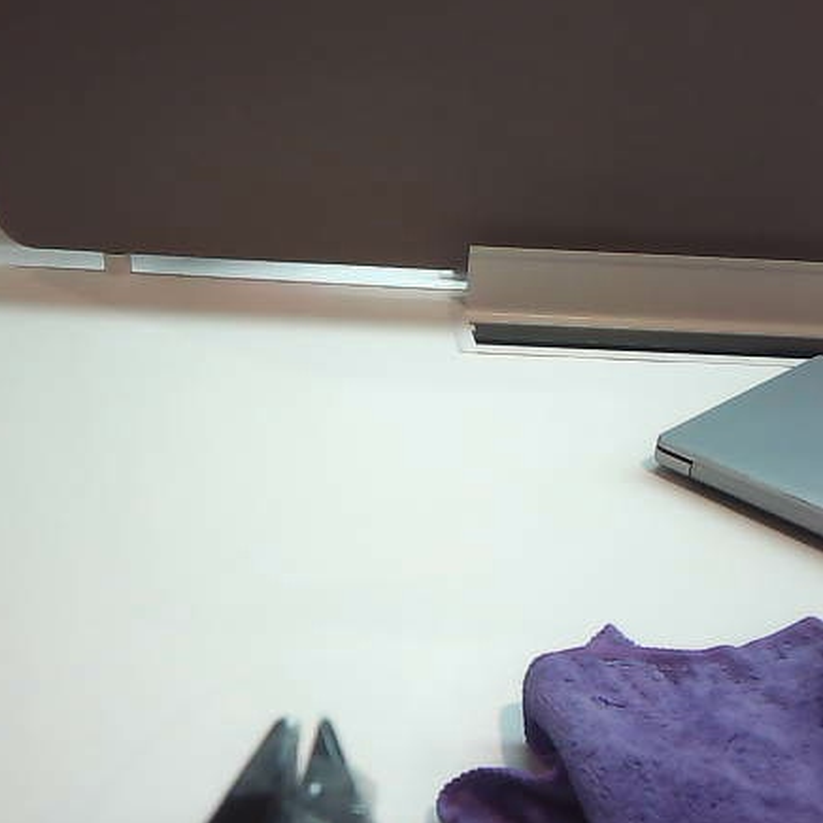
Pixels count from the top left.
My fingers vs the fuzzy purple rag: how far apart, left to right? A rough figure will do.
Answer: 137 mm to the right
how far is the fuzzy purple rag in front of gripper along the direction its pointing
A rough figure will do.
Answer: 134 mm
